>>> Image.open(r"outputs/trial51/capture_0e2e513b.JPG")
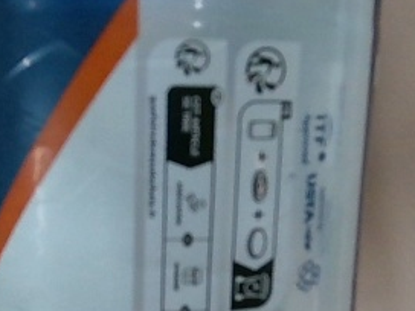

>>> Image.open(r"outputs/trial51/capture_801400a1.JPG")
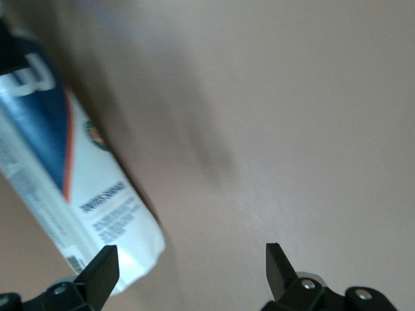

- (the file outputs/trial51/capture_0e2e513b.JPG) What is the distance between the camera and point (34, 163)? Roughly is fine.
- 95 millimeters.
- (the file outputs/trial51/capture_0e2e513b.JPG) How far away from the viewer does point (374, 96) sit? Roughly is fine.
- 246 millimeters.
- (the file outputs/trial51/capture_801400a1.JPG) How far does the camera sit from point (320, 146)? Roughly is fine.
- 250 millimeters.
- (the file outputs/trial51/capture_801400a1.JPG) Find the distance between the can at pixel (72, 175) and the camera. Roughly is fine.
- 194 millimeters.
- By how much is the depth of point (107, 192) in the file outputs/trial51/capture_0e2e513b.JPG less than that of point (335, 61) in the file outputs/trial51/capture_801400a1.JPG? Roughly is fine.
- 146 millimeters.
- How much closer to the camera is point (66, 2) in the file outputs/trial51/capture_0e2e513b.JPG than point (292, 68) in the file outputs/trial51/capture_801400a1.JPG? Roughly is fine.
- 148 millimeters.
